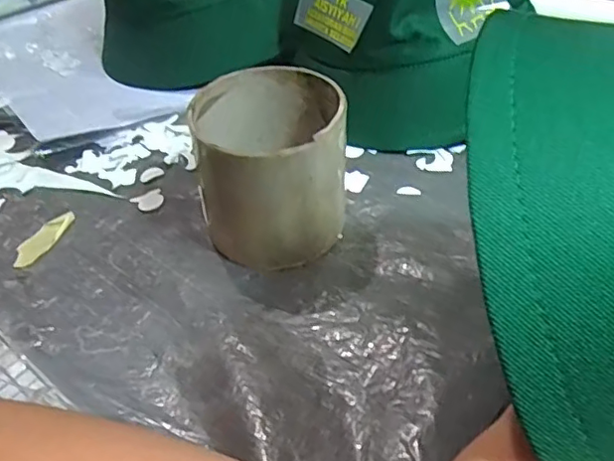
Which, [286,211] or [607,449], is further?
[286,211]

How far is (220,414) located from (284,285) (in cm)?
9.2

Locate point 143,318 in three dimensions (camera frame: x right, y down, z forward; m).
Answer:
(-0.093, 0.050, 0.340)

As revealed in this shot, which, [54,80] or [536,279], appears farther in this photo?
[54,80]

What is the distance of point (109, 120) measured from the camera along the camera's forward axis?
1.797ft

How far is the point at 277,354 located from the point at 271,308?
3.3 centimetres

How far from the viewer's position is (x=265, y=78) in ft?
1.224

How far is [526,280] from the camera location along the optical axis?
0.414 ft

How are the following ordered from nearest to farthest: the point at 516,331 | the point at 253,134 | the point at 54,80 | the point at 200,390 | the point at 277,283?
the point at 516,331, the point at 200,390, the point at 277,283, the point at 253,134, the point at 54,80

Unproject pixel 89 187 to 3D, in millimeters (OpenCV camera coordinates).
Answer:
(-161, -32, 445)

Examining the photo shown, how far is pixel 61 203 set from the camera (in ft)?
1.379

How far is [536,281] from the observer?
12.6 cm

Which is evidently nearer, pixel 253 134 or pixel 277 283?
pixel 277 283

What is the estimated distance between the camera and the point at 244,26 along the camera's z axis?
1.739ft

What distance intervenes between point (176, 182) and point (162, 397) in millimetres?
180

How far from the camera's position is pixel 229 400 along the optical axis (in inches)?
11.42

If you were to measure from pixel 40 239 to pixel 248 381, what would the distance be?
18.8 centimetres

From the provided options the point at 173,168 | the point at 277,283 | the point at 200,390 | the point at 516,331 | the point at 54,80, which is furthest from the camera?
the point at 54,80

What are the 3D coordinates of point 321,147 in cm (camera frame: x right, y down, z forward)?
(0.8, -4.4, 31.7)

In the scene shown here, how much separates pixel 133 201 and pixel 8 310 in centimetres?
11.1

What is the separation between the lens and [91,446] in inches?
8.32

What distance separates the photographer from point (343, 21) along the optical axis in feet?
1.458

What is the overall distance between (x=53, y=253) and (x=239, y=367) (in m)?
0.161
